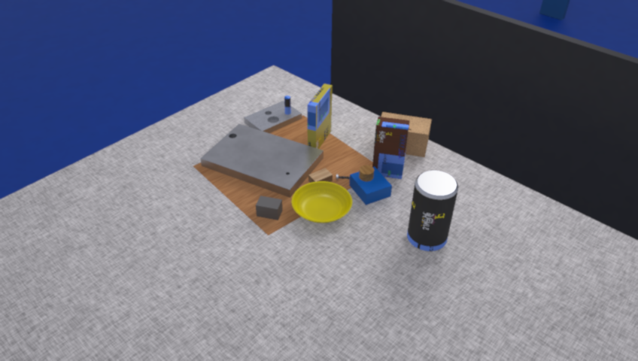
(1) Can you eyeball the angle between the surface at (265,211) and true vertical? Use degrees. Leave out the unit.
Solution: 0
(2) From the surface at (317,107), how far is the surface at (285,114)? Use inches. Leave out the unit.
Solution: 6.2
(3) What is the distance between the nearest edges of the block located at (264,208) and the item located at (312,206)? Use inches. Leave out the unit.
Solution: 0.6
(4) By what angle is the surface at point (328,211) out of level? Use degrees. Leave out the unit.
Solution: 0
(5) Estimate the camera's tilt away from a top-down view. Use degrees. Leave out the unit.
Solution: 50
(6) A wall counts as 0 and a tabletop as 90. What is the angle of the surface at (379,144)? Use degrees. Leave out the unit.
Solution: 0
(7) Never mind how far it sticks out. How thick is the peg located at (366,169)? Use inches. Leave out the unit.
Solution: 1.0
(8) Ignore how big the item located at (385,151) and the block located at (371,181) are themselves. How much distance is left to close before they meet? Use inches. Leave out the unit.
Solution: 0.2
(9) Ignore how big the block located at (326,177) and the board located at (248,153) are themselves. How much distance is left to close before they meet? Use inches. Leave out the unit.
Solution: 0.3
